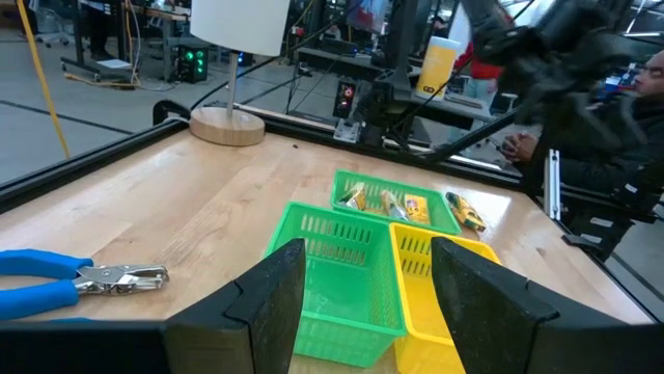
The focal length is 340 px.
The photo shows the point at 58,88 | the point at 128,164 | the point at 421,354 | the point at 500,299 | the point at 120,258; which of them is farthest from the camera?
the point at 58,88

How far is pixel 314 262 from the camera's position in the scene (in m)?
0.372

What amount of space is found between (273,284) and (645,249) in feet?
11.133

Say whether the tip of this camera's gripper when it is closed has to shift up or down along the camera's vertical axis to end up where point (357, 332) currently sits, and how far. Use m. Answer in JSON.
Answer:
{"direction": "down", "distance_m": 0.080}

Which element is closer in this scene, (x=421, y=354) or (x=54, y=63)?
(x=421, y=354)

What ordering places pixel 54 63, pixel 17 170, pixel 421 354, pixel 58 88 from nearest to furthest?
pixel 421 354
pixel 17 170
pixel 58 88
pixel 54 63

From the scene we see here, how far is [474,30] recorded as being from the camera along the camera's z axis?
1.785 ft

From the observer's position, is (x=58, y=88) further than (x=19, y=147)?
Yes

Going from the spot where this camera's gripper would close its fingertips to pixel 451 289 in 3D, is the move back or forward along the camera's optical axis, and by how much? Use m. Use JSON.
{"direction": "back", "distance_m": 0.020}

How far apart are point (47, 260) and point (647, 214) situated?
1.020 m

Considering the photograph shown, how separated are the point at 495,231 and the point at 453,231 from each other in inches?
7.63

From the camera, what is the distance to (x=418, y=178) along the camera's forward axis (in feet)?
2.239

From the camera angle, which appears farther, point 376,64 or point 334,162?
point 376,64

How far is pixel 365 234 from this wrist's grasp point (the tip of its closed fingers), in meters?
0.264

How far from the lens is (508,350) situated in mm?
66

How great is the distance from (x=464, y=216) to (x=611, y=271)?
0.220m

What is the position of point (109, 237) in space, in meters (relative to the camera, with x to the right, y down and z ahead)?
(-0.226, 0.046, 0.333)

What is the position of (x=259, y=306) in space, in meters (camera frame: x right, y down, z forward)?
(-0.014, 0.022, 0.064)

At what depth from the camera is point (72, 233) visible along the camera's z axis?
328 mm

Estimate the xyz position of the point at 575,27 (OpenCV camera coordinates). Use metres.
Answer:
(0.324, -0.221, 0.448)

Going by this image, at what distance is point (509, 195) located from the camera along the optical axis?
694 mm

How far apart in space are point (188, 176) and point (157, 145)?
0.121 metres

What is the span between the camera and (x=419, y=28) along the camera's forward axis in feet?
2.293

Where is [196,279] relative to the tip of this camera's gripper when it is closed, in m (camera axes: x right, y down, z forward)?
(-0.137, 0.062, 0.197)

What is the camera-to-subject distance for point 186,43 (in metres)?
3.832

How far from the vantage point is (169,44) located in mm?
3767

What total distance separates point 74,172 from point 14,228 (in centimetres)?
11.7
